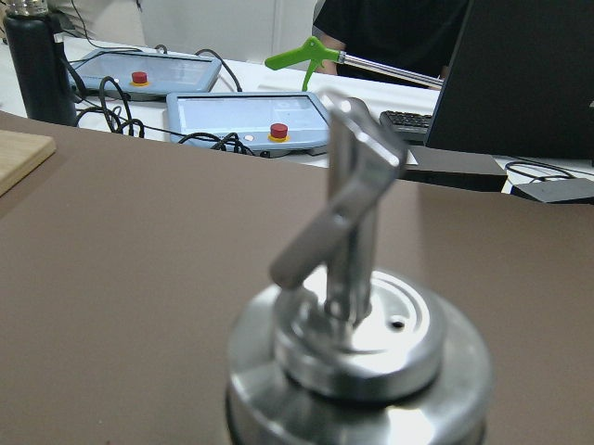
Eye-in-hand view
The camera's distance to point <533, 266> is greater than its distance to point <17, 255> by 5.9 cm.
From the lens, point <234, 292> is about 32.9 cm away.
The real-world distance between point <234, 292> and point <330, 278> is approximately 18.0 cm.
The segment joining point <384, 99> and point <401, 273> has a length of 73.7 cm.
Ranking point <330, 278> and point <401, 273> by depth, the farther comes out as point <401, 273>.
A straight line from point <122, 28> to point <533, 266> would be 134.0 cm long.
